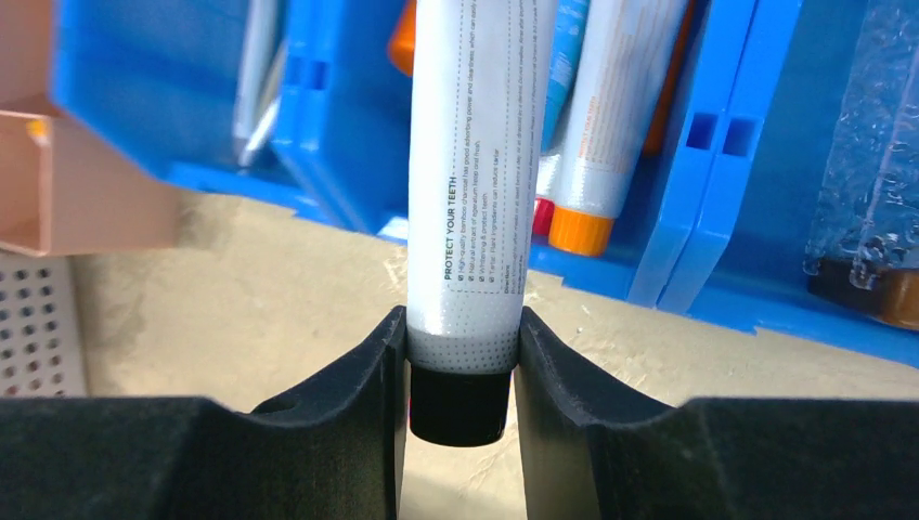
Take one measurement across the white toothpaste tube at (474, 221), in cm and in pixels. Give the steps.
Physical span ~ 3.2 cm
Edges: (409, 218), (531, 225)
Span in the image = sqrt((531 - 409)**2 + (225 - 218)**2) = 122 px
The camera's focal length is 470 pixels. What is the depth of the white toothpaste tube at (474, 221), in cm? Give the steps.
Depth = focal length * physical span / span in the image = 470 * 3.2 / 122 = 12.3 cm
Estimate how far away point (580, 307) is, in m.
0.272
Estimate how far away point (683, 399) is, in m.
0.259
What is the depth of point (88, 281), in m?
0.404
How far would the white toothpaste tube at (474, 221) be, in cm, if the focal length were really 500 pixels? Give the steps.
Depth = focal length * physical span / span in the image = 500 * 3.2 / 122 = 13.1 cm
